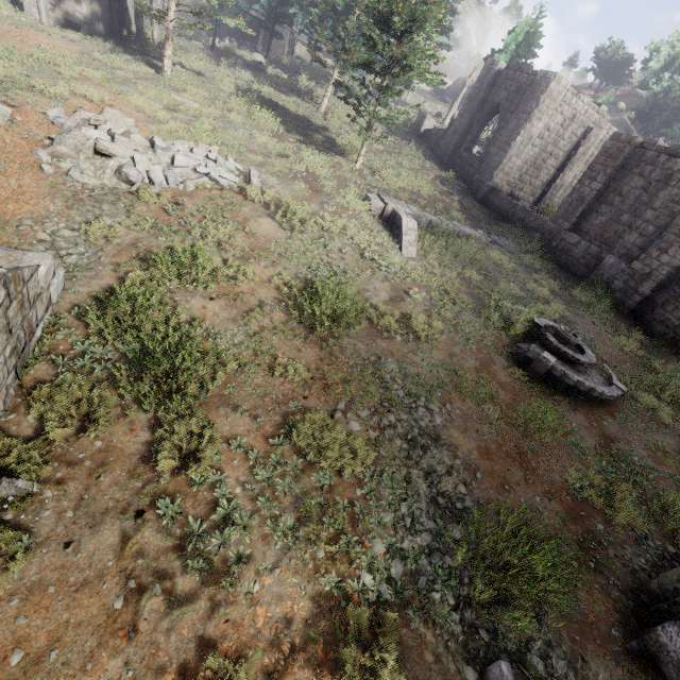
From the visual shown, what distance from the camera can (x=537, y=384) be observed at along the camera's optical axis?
9.34m

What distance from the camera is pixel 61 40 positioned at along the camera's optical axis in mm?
15641

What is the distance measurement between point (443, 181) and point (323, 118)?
29.5ft

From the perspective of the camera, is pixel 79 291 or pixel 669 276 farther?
pixel 669 276

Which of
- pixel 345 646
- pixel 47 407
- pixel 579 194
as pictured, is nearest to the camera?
pixel 345 646

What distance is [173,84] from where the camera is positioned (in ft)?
53.7

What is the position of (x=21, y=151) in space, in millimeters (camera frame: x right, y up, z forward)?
(-7934, 4702, 8477)

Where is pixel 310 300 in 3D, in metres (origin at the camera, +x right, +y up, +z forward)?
(-0.79, 1.08, 9.21)

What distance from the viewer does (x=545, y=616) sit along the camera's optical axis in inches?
193

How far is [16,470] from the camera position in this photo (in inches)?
173

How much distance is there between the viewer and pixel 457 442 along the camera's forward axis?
710 centimetres

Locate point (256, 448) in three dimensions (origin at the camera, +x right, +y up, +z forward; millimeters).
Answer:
(-1422, -1857, 5797)

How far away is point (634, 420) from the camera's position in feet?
29.9

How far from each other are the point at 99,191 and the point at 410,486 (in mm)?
10404

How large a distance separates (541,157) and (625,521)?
2219 centimetres

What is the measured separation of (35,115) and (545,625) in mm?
16429

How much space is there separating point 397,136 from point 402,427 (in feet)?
79.6

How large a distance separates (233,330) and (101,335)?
7.84 feet

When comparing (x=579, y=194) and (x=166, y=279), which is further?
(x=579, y=194)

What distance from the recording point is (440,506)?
19.5ft

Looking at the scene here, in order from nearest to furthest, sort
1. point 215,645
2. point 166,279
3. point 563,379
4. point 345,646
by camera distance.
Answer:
point 215,645 < point 345,646 < point 166,279 < point 563,379

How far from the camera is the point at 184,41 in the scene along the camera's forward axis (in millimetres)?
26562

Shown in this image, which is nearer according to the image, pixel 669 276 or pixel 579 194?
pixel 669 276
